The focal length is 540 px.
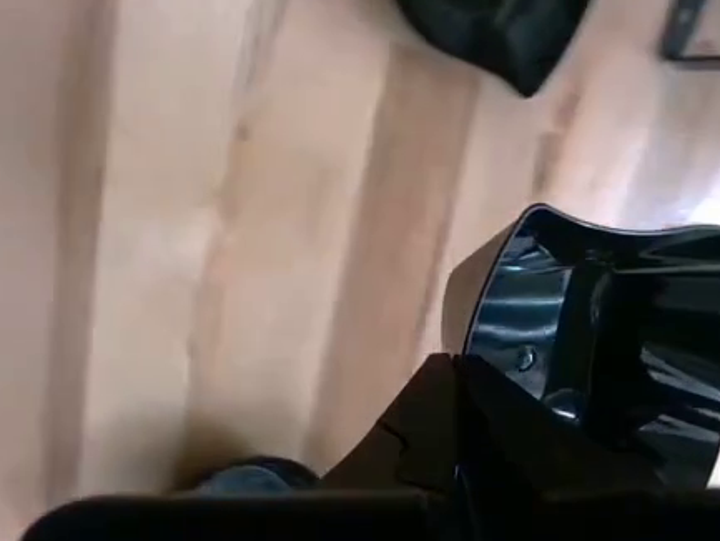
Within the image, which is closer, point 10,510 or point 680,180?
point 10,510

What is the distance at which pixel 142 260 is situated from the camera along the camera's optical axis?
201mm

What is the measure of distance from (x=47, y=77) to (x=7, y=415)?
12.2cm

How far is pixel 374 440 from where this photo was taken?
6.9cm

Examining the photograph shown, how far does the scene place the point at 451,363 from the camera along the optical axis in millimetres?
98

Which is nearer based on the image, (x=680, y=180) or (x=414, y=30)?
(x=414, y=30)

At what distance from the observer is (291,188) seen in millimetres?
207

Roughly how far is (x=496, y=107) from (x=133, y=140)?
0.447 feet

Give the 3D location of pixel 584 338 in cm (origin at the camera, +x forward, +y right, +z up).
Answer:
(13.4, 5.8, -1.7)

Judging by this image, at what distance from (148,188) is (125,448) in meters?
0.107

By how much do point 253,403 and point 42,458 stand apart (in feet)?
0.264

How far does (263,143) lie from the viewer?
0.198m

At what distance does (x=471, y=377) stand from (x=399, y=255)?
14.1cm

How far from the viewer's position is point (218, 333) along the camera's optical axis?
21.9cm

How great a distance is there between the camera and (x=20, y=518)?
0.223 meters

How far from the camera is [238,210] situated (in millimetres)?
204

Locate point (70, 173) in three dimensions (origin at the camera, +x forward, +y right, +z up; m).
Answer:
(0.185, -0.094, 0.031)

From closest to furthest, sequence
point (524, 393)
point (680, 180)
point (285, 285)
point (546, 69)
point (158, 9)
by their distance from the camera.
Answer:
point (524, 393) → point (158, 9) → point (546, 69) → point (285, 285) → point (680, 180)

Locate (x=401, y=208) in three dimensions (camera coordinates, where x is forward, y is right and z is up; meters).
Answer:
(0.222, 0.018, 0.025)

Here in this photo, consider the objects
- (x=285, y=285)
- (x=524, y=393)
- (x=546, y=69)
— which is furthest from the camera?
(x=285, y=285)

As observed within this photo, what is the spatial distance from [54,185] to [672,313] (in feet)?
0.621

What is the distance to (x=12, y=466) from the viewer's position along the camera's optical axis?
0.215 meters

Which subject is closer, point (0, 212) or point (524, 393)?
point (524, 393)
